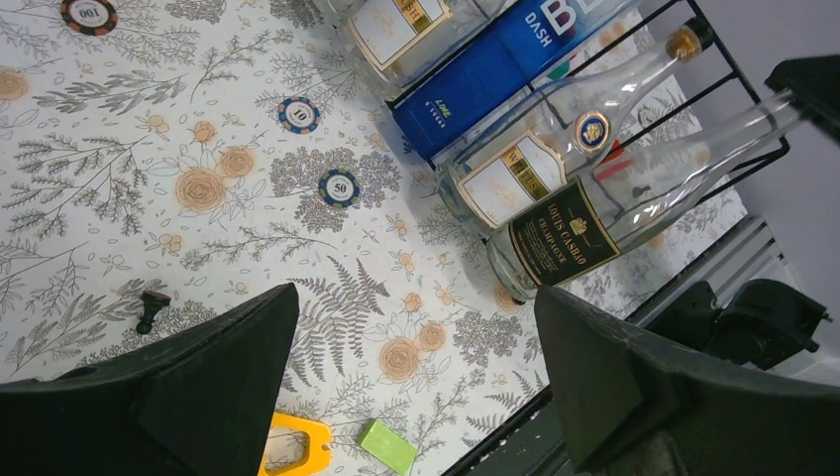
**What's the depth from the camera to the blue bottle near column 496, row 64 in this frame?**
38.2 centimetres.

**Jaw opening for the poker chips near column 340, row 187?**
3.9 centimetres

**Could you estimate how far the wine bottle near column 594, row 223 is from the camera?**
36.2 centimetres or so.

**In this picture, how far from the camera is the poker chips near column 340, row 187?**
Close to 42.1 centimetres.

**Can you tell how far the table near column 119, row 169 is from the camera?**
Roughly 35.1 centimetres.

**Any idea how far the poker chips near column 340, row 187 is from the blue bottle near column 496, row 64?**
Around 18.6 centimetres, point to point.

